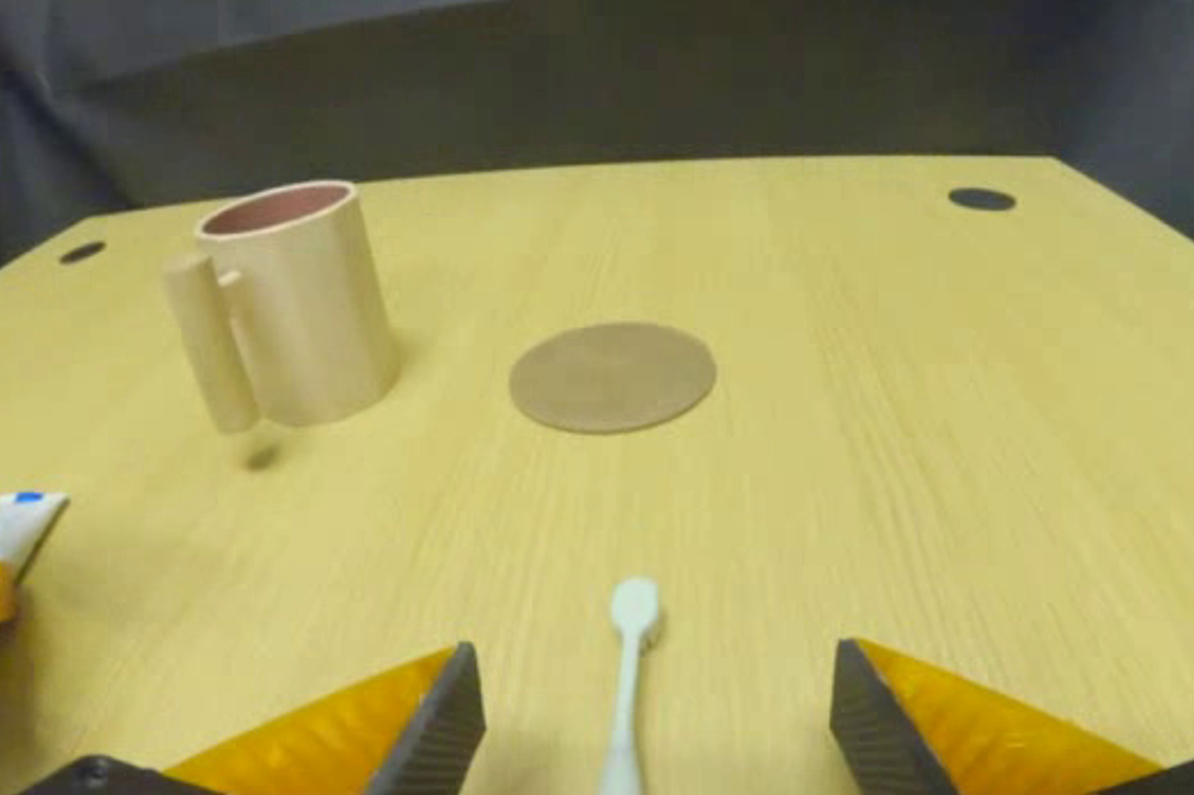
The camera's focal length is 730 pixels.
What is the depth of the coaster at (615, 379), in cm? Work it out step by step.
Physical span ≈ 8.9 cm
Edges: (509, 378), (716, 378)
Span in pixels = 716 - 509 = 207 px
Distance = focal length * physical span / span in pixels = 730 * 8.9 / 207 = 31.4 cm
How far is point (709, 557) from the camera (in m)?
0.213
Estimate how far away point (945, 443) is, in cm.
25.6
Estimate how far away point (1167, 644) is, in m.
0.156
